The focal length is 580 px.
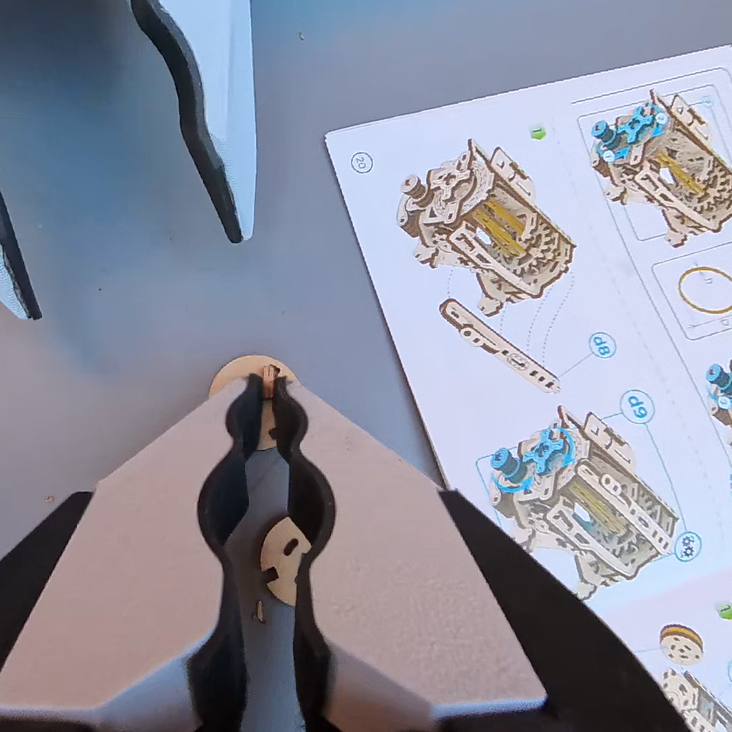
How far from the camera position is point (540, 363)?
178 mm

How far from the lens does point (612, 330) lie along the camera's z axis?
0.187m

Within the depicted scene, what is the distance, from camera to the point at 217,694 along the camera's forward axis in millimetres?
67

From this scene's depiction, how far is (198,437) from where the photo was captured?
104mm

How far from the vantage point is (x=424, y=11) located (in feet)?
0.653

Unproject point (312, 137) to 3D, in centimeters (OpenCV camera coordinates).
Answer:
(-1.8, -6.6, 17.9)

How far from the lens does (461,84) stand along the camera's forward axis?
0.196 metres

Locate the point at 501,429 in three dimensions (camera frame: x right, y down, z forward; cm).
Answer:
(3.6, 1.9, 16.9)

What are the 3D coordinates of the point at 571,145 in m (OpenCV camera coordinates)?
(0.060, -0.066, 0.201)

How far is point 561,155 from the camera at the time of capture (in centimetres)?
19.9

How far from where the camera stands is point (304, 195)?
0.572 feet

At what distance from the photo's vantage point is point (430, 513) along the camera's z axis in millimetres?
92
